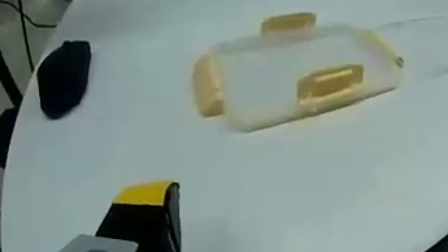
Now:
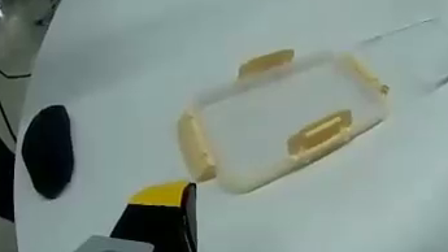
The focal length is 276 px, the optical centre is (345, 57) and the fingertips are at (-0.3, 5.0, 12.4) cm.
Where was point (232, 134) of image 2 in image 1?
[246, 80]
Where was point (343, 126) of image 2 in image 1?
[354, 82]
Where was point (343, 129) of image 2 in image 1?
[354, 85]
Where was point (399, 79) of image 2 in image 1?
[415, 59]
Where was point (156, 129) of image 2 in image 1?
[173, 68]
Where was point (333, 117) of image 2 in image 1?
[344, 68]
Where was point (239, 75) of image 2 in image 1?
[261, 30]
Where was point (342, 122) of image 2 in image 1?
[353, 77]
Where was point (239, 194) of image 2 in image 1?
[243, 131]
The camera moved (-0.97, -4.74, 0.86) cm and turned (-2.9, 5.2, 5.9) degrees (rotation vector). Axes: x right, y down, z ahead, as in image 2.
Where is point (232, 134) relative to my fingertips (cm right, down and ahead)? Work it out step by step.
Same point in image 1: (246, 80)
Lens distortion: too large to triangulate
Depth ≈ 21.9 cm
Right of the camera ≈ -9.8 cm
Down from the camera ≈ 6.7 cm
Offset = (right, down, depth) - fingertips = (-9.8, 6.7, 21.9) - (-0.3, 5.0, 12.4) = (-9.5, 1.7, 9.5) cm
If I closed now, would that point be between the fingertips? no
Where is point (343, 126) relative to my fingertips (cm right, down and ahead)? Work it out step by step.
Same point in image 1: (354, 82)
Lens distortion: small
With the camera's turn undone = (354, 82) rotated by (2.9, -5.2, -5.9) degrees = (331, 68)
Shift in y = 68 - 126 = -58 px
Pixels from centre = 68 - 57 = 11 px
Depth = (focal length × move down - pixels from centre × move ahead) / shift = (276 × (-4.74) - 11 × 0.86) / (-58) = (-1308.24 - 9.46) / (-58) = -1317.7 / (-58) = 22.7 cm
Right of the camera = (x - centre x) × depth / focal length = (343 - 345) × 22.7 / 276 = -0.2 cm
Down from the camera = (y - centre y) × depth / focal length = (126 - 57) × 22.7 / 276 = 5.7 cm
Offset = (right, down, depth) - fingertips = (-0.2, 5.7, 22.7) - (-0.3, 5.0, 12.4) = (0.1, 0.7, 10.3) cm
If I closed now, would that point be between the fingertips? no
